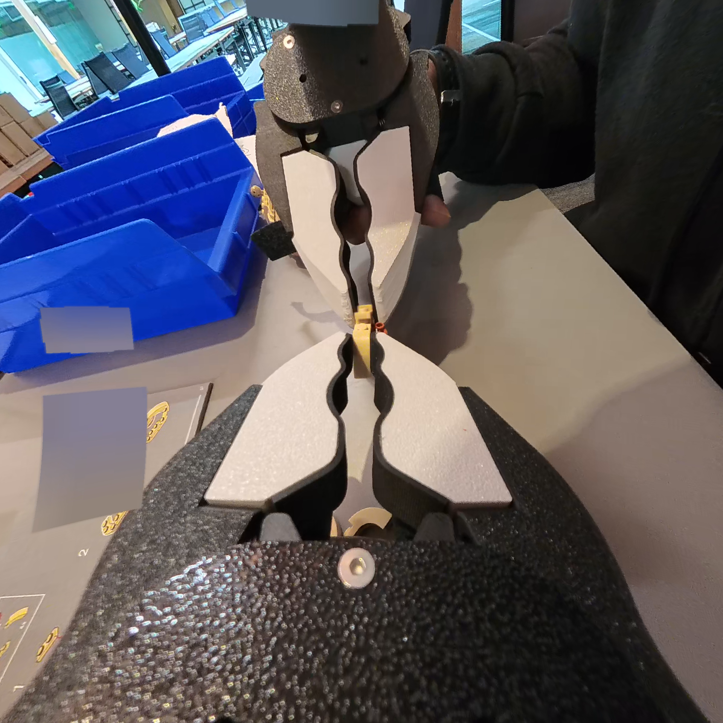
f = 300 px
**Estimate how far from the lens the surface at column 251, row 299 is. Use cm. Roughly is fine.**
~29 cm

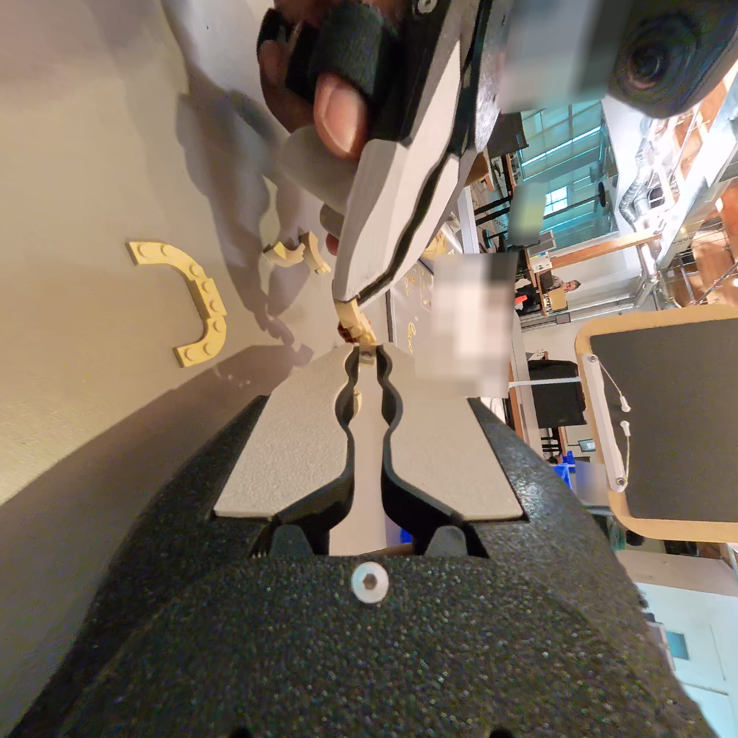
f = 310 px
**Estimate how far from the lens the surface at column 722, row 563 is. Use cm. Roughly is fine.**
~495 cm

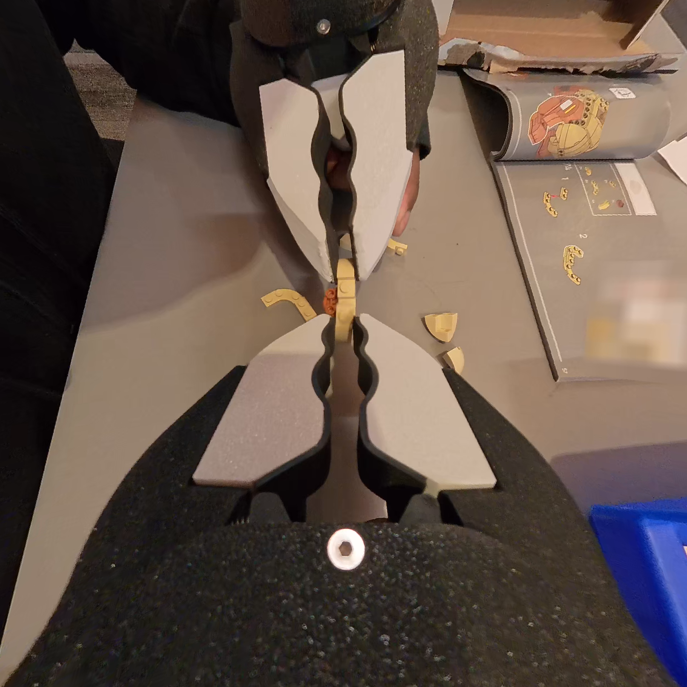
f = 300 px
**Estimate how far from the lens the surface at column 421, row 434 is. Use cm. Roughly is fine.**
~7 cm

